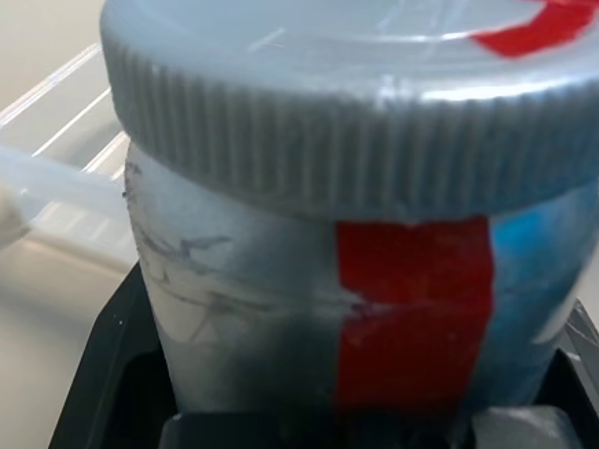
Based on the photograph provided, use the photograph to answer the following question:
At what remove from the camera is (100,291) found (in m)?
0.21

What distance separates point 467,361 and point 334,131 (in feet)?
0.11

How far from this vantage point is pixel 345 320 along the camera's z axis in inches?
2.40

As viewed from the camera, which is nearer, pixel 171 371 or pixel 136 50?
pixel 136 50

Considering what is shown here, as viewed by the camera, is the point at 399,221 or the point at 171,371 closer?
the point at 399,221

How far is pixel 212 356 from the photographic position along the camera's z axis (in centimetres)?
7.0

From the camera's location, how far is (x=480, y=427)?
64 millimetres

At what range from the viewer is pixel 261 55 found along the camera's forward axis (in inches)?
2.05

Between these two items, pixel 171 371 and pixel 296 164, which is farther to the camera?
pixel 171 371

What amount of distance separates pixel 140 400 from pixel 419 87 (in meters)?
0.06

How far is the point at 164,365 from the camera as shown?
0.278 feet

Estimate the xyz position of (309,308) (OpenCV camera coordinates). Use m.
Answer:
(0.001, 0.009, 0.061)

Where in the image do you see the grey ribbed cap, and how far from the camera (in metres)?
(381, 59), 0.052 metres

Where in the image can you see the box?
(66, 161)

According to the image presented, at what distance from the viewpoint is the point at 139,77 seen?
0.06 m

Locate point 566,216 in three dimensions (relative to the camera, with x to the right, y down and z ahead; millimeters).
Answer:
(30, -1, 62)

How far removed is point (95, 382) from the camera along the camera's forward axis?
78mm
